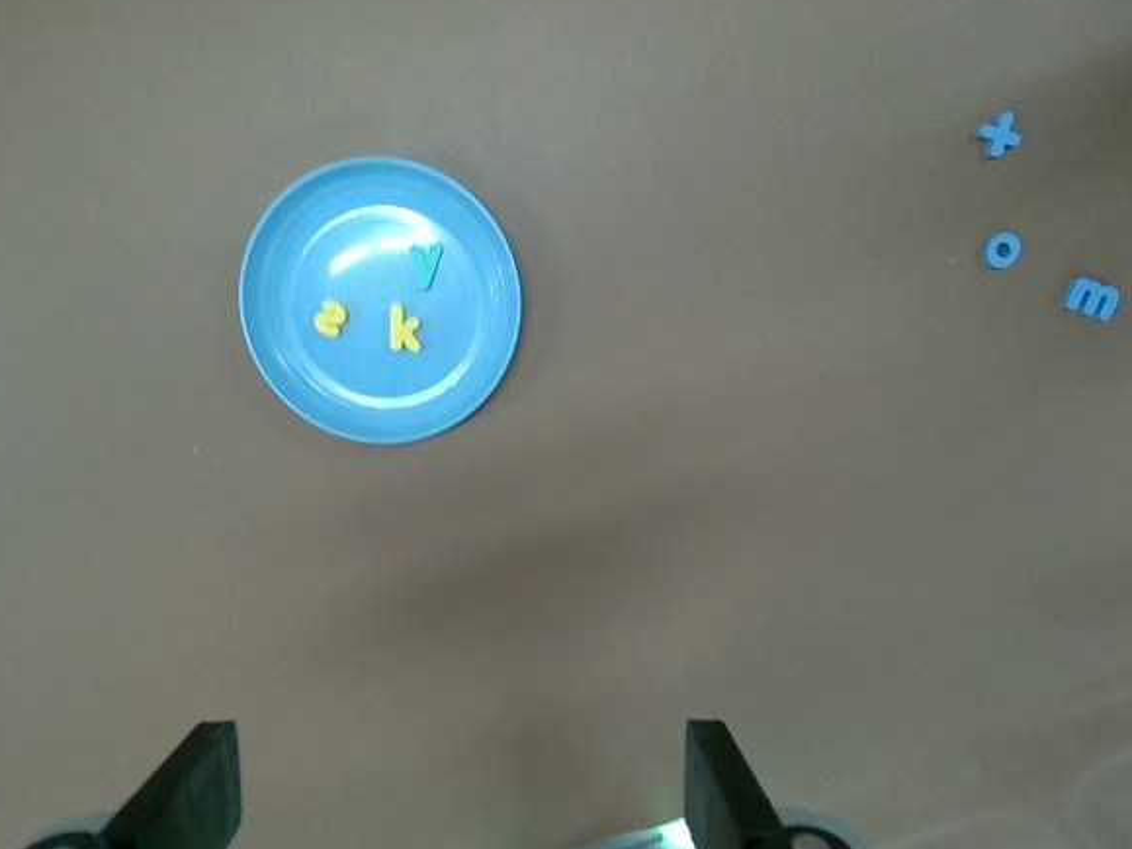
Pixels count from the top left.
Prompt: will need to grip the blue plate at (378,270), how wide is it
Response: 7.8 in

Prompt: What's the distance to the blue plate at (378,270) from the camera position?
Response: 21.4 in

